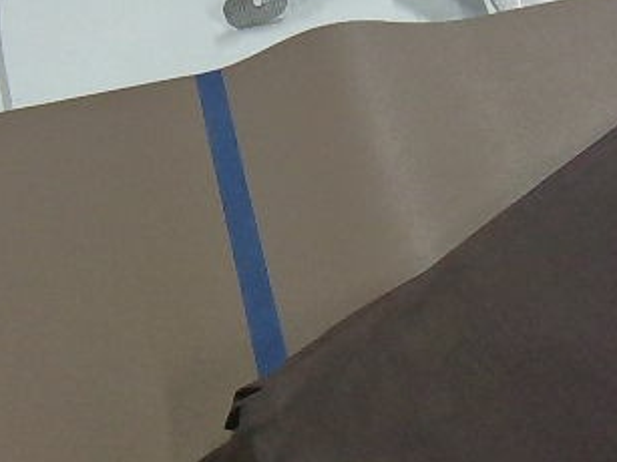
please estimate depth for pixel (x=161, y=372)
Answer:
292 millimetres
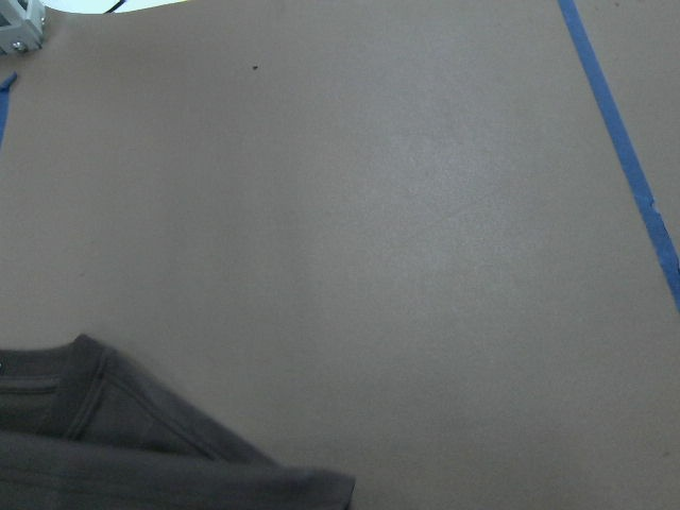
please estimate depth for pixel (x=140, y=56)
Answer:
359 millimetres
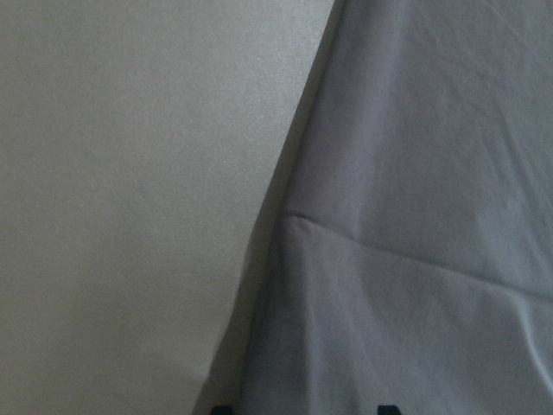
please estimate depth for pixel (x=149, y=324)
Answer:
143 millimetres
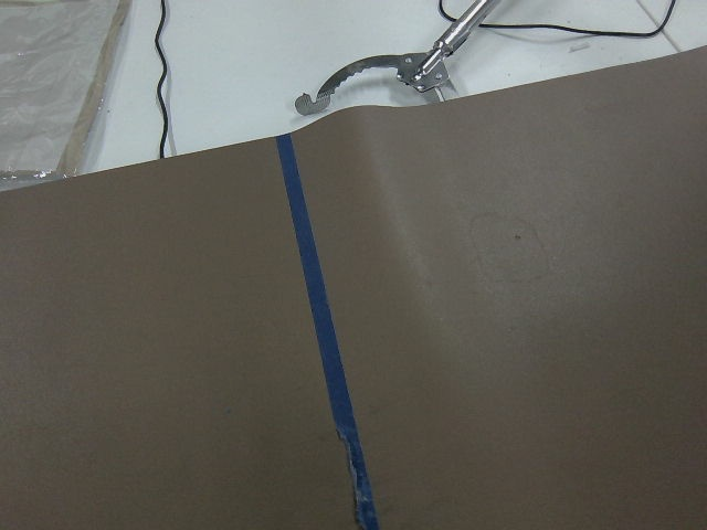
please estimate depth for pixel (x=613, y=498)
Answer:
231 millimetres
